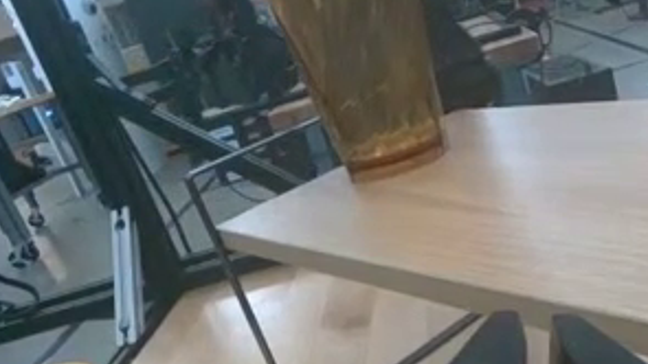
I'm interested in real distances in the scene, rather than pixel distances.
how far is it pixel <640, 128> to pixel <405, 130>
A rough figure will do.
Around 0.13 meters.

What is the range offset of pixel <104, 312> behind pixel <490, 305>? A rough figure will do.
Around 0.48 meters.

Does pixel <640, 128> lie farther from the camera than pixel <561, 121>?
No.

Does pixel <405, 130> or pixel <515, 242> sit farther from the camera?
Pixel <405, 130>.

